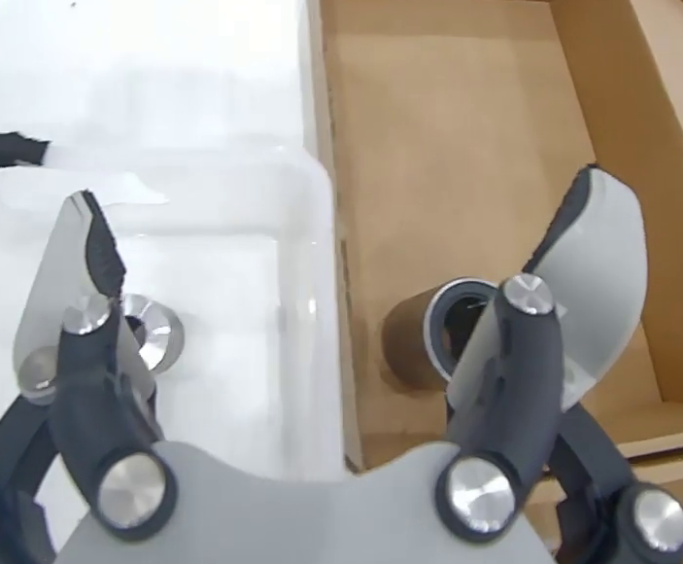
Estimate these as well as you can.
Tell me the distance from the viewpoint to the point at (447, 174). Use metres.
0.304 metres
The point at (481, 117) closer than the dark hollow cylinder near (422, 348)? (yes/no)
no
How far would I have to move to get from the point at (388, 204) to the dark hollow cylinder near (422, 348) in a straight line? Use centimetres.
10.6 centimetres
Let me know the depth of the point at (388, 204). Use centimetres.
29.4 centimetres
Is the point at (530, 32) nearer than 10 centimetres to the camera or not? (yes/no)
no
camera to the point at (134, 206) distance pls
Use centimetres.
23.6 centimetres
